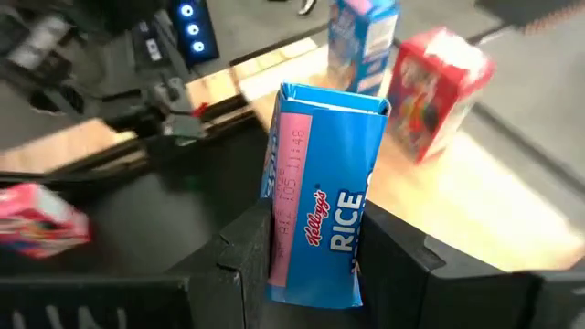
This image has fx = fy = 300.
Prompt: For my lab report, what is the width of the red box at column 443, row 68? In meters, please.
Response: approx. 0.079 m

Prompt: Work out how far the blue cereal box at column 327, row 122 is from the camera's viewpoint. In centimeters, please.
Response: approx. 8.7 cm

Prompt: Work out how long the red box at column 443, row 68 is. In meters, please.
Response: approx. 0.120 m

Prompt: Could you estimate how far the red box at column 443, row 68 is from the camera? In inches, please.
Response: approx. 9.7 in

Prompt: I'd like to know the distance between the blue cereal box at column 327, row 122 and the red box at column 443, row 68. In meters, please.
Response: approx. 0.210 m

